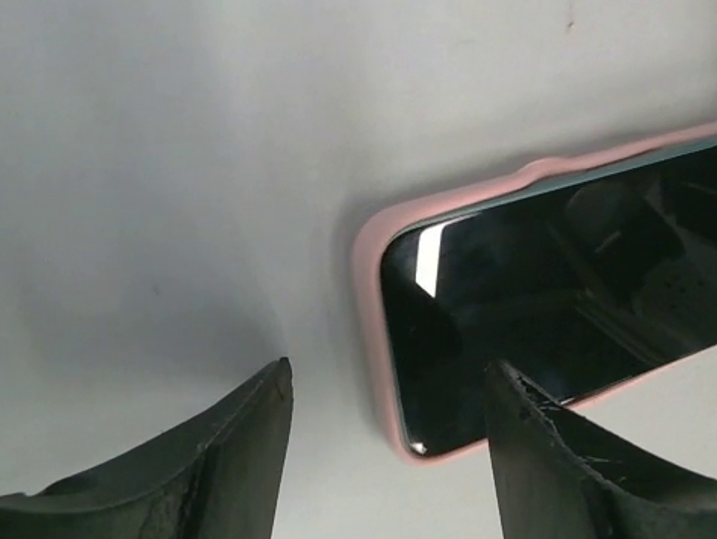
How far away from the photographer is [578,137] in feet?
0.55

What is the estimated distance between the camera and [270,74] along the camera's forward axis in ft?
0.44

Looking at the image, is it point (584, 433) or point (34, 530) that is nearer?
point (34, 530)

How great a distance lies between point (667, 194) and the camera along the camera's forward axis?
168 millimetres

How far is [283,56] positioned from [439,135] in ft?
0.14

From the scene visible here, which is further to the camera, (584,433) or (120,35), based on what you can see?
(120,35)

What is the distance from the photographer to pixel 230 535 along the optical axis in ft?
0.31

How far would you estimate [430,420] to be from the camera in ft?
0.53

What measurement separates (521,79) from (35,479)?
155 mm

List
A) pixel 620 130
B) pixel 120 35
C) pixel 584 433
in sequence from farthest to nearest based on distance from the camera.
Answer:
1. pixel 620 130
2. pixel 120 35
3. pixel 584 433

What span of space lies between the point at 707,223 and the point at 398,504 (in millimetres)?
129

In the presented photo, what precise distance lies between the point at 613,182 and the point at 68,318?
141mm

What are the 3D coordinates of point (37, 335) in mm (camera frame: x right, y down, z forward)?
(-69, 14, 130)

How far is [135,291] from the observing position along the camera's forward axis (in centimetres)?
13.5

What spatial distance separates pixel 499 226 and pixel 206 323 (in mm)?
77

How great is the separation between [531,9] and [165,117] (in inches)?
3.77

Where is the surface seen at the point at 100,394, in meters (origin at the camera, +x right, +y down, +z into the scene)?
(-0.059, 0.029, 0.138)

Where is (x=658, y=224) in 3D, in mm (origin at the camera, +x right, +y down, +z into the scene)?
(89, -13, 170)

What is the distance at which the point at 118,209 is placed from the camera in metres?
0.13

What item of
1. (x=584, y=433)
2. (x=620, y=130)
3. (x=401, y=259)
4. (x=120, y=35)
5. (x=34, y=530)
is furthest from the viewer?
(x=620, y=130)

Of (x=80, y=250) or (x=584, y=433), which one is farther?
(x=80, y=250)

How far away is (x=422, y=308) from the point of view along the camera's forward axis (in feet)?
0.49

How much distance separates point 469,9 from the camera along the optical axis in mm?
147
